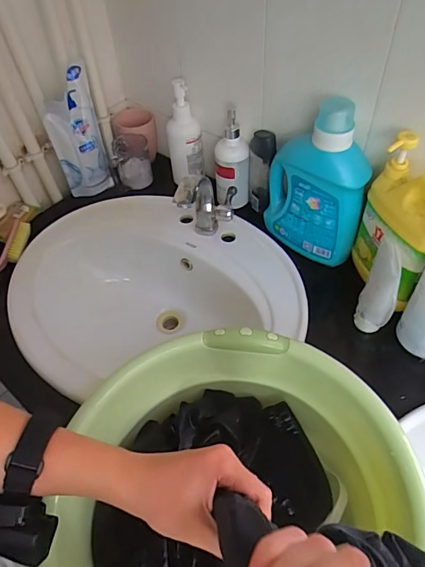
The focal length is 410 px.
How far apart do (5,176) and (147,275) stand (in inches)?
13.45

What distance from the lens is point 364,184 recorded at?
0.65m

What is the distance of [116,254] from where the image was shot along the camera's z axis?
0.82m

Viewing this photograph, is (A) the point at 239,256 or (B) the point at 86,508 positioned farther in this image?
(A) the point at 239,256

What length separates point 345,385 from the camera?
0.45m

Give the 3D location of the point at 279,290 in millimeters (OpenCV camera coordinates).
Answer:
(129, 13, 794)

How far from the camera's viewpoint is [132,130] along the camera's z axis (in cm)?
91.2

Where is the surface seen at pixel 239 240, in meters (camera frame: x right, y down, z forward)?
(0.052, -0.084, 0.803)

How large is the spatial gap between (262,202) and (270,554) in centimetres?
73.0

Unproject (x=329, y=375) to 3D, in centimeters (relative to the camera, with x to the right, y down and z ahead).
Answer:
(13.1, 10.3, 46.3)

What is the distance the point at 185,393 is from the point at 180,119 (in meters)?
0.56

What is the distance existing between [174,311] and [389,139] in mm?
512

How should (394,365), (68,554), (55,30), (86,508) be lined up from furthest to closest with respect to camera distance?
1. (55,30)
2. (394,365)
3. (86,508)
4. (68,554)

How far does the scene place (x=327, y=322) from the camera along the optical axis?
2.887 feet

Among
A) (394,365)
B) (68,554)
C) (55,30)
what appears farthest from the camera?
(55,30)

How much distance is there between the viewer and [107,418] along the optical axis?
0.46m

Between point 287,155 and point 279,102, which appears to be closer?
point 287,155

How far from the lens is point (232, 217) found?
78.9 centimetres

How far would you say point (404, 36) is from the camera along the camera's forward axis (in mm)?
521

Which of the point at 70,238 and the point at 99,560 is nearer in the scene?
the point at 99,560

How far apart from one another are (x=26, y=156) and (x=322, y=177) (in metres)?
0.59

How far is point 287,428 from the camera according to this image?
486 mm

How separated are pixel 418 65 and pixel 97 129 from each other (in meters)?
0.60
